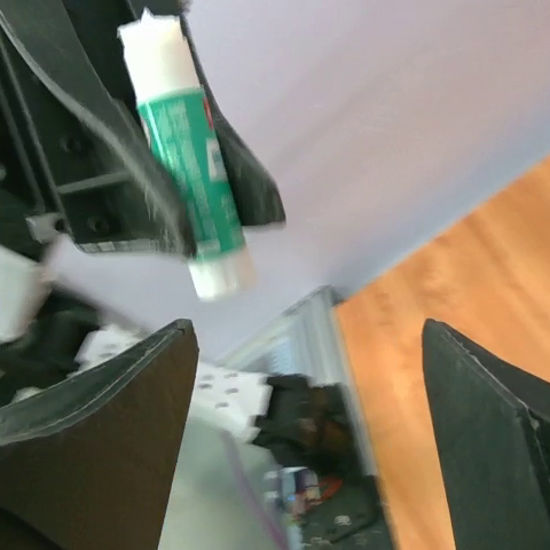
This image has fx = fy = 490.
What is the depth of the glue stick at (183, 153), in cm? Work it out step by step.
Actual span ≈ 1.7 cm
Edge pixels: (160, 161), (218, 143)
Span in pixels = √((218 − 160)² + (161 − 143)²) = 61 px
Distance = focal length × actual span ÷ span in pixels = 490 × 1.7 ÷ 61 = 13.7 cm
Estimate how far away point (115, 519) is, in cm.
8.9
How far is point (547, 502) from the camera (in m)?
0.069
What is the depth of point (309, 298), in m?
0.864
